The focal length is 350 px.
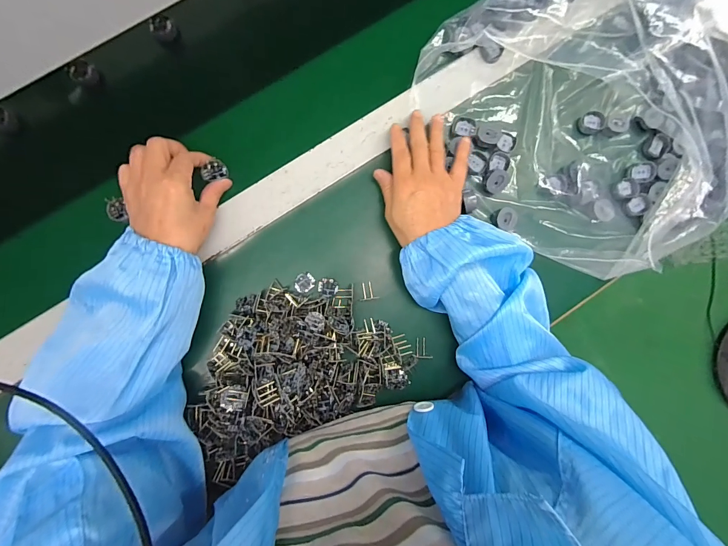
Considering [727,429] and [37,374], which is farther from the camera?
[727,429]

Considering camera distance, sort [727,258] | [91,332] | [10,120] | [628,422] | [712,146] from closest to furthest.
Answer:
1. [628,422]
2. [91,332]
3. [10,120]
4. [712,146]
5. [727,258]

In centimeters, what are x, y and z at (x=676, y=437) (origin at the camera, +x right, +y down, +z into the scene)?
(118.1, 62.3, 132.7)

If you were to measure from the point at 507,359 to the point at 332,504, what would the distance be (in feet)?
0.723

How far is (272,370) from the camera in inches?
15.31

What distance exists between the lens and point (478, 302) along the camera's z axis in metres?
0.372

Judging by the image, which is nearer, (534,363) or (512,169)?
(534,363)

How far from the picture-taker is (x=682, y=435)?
1.314 metres

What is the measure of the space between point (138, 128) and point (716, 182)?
2.856 ft

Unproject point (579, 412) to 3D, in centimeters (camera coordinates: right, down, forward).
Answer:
(19.4, 12.6, 31.6)

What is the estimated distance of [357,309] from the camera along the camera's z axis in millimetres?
427

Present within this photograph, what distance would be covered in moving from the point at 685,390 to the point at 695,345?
0.579ft

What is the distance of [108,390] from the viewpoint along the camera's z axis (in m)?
0.322

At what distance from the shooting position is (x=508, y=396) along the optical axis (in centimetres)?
35.1

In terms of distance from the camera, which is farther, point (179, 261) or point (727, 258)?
point (727, 258)

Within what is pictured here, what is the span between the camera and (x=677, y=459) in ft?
4.416

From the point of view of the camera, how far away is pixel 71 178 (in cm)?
52.7

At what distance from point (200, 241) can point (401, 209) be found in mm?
216

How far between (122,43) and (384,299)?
56.1 centimetres

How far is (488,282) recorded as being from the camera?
1.236 ft

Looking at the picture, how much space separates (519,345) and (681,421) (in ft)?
4.897

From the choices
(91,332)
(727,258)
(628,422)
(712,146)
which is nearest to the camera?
(628,422)

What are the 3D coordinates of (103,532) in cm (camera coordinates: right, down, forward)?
(-19.6, 19.5, 26.5)
